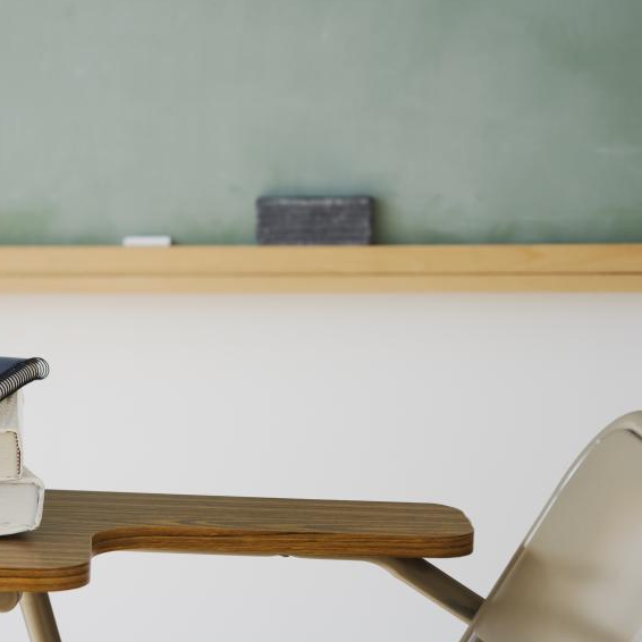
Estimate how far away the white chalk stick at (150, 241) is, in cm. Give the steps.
Endpoints: (121, 241), (172, 241)
Real span ≈ 5.6 cm
Span in the image = 172 - 121 = 51 px
Focal length ≈ 2580 px
Depth = focal length × real span / span in the image = 2580 × 5.6 / 51 = 283.3 cm
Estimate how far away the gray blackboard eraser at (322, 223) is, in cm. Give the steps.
Endpoints: (256, 220), (373, 220)
Real span ≈ 12.6 cm
Span in the image = 373 - 256 = 117 px
Depth = focal length × real span / span in the image = 2580 × 12.6 / 117 = 277.8 cm
